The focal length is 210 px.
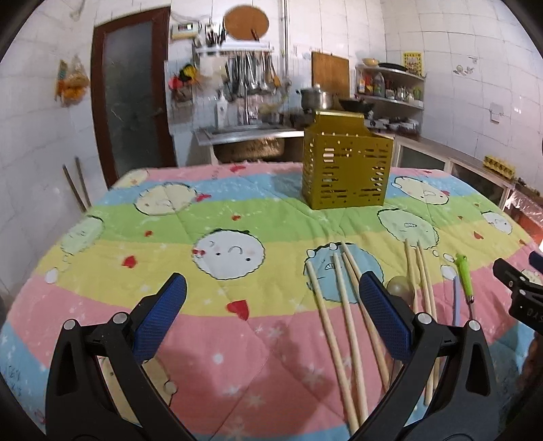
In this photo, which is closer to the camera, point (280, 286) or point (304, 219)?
point (280, 286)

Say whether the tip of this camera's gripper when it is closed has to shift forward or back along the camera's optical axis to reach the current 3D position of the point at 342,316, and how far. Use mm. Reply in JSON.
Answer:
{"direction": "forward", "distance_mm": 45}

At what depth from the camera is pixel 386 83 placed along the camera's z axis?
61.99 inches

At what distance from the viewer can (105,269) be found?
210mm

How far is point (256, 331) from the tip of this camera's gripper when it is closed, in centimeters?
7.8

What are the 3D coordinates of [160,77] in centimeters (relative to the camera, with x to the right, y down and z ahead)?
(-81.3, -101.4, 112.9)

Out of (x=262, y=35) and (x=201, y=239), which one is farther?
(x=262, y=35)

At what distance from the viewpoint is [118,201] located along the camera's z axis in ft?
1.208

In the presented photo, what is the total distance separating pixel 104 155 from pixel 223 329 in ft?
5.719

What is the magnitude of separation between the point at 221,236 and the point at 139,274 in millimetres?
125

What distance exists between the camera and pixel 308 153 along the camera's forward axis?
34.8 centimetres

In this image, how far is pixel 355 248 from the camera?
260 millimetres

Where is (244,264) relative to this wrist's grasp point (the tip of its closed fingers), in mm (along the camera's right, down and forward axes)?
(-32, 22, 111)

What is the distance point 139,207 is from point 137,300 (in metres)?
0.229

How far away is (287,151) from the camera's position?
4.326 ft

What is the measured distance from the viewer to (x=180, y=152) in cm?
146.8

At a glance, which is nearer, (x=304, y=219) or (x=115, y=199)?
(x=304, y=219)

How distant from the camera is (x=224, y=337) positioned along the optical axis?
160 mm

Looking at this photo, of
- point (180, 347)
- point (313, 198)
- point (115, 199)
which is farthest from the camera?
point (115, 199)

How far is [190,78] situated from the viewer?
1.071m

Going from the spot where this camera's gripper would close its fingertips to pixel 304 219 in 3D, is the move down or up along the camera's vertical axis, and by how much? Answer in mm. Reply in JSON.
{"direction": "up", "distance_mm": 29}

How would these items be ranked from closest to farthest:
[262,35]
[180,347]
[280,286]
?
1. [180,347]
2. [280,286]
3. [262,35]

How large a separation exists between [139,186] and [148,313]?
472 mm

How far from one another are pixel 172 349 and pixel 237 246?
0.156 metres

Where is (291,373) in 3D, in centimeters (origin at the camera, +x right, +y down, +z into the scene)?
(1.6, 12.4, 13.1)

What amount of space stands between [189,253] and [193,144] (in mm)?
1448

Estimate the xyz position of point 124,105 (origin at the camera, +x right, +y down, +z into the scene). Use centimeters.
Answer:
(-110.3, -82.8, 111.8)
